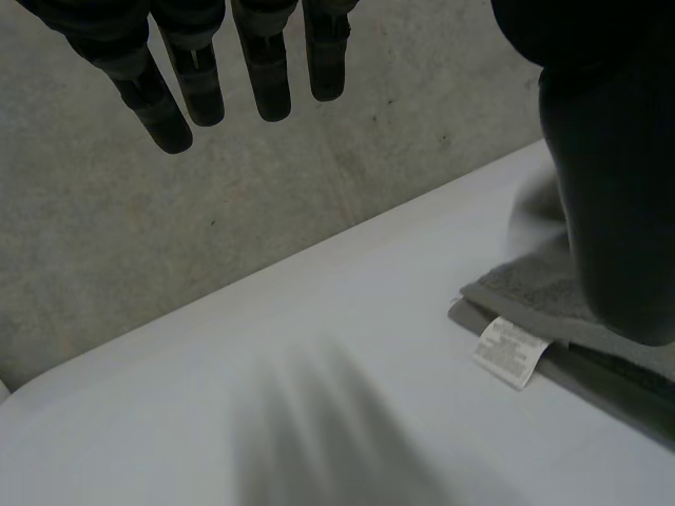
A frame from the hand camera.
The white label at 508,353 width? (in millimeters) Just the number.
41
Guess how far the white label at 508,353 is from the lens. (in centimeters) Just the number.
27.3
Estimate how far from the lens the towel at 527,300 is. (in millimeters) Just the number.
293
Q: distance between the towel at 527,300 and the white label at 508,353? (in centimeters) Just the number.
4.4
